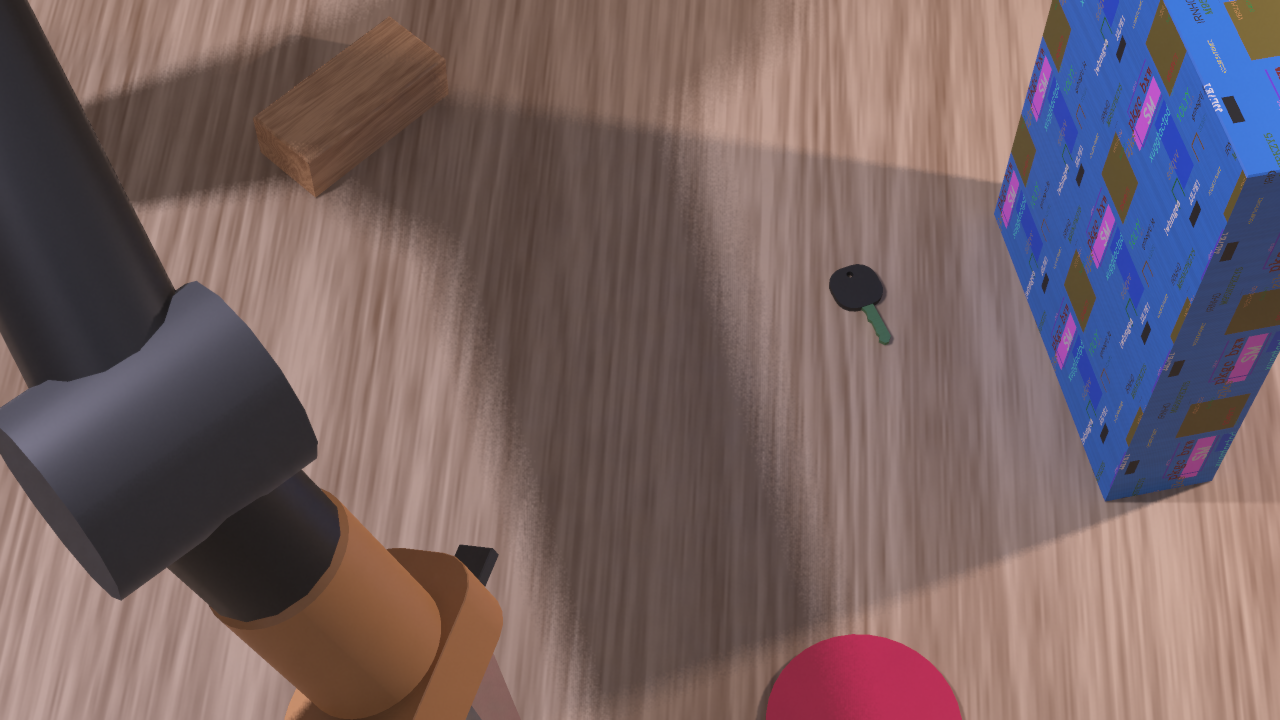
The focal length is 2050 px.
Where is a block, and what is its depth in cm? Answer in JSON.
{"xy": [351, 106], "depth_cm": 117.0}
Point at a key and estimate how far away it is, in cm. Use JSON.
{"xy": [860, 295], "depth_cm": 114.3}
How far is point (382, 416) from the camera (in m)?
1.101
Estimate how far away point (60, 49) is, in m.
1.234
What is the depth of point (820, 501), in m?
1.078
